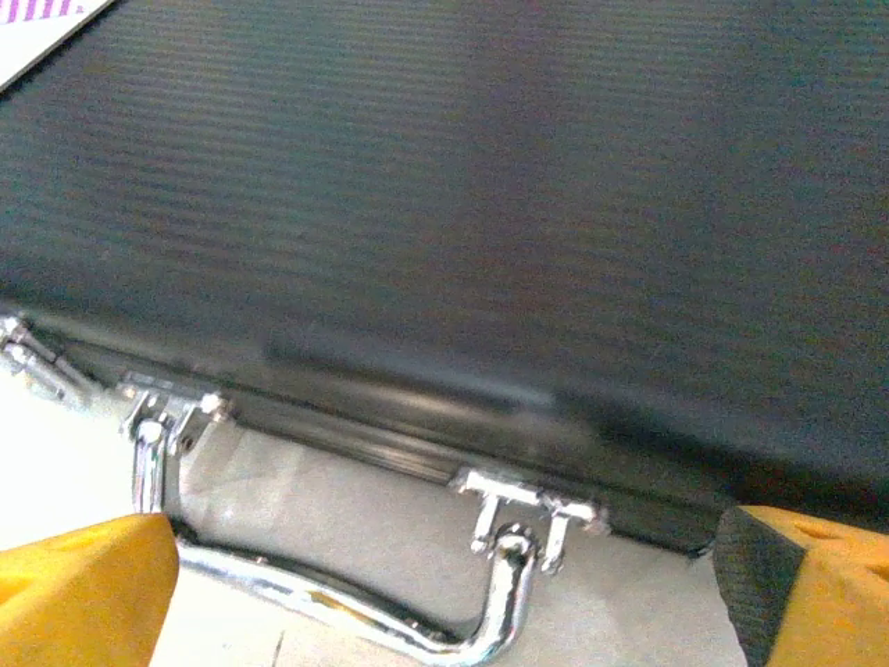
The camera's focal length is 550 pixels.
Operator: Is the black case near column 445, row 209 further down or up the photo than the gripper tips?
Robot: up
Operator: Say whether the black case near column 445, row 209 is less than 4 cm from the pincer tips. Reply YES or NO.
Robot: NO
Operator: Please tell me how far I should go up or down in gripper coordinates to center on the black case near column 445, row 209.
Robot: up by 4.4 cm
